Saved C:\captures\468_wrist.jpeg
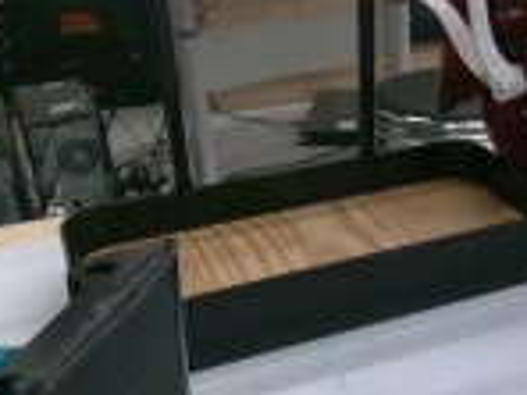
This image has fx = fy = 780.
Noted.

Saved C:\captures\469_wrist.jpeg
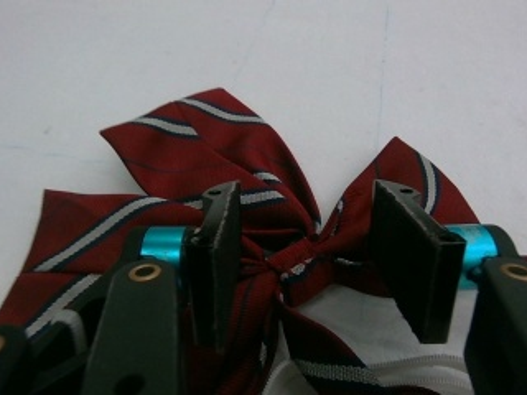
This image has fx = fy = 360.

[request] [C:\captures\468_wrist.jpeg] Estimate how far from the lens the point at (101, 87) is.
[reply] 9.6 feet.
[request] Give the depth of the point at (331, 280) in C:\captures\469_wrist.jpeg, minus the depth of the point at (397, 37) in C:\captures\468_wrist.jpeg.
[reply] -6.5 feet.
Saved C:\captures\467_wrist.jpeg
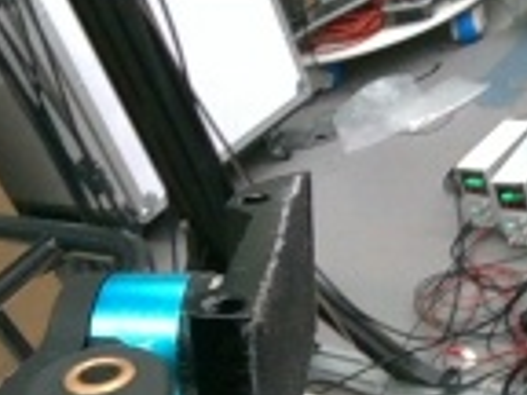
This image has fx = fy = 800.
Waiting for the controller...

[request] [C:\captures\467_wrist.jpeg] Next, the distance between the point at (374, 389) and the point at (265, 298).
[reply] 4.5 feet.
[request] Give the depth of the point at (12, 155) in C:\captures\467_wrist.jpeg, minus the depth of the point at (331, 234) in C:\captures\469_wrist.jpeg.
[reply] 7.5 feet.
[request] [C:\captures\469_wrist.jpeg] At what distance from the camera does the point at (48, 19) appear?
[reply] 0.8 feet.
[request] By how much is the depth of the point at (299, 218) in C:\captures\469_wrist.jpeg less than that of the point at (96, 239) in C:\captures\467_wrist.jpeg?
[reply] 0.3 feet.
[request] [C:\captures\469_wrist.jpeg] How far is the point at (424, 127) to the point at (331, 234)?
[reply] 0.3 feet.
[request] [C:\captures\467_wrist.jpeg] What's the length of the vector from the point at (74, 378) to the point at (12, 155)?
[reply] 7.9 feet.
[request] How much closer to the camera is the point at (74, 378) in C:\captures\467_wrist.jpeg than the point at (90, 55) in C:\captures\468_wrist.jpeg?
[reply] 9.2 feet.
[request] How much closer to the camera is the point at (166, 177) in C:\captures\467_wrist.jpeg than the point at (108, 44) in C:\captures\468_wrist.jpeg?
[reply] 4.9 feet.
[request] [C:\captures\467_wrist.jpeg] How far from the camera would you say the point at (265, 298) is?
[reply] 0.3 feet.
